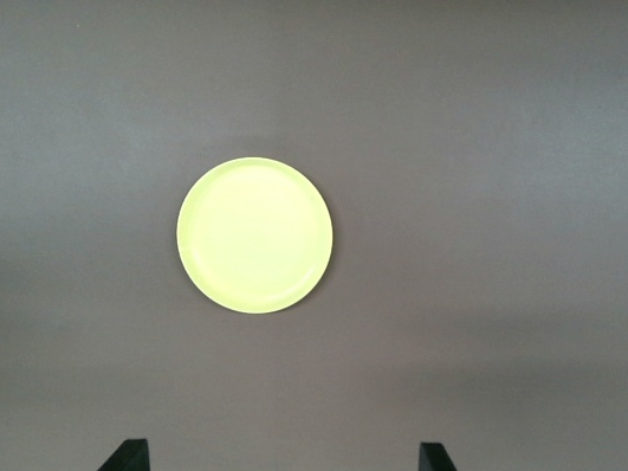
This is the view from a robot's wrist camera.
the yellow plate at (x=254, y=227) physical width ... 18.5 centimetres
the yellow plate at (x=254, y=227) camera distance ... 55.6 centimetres
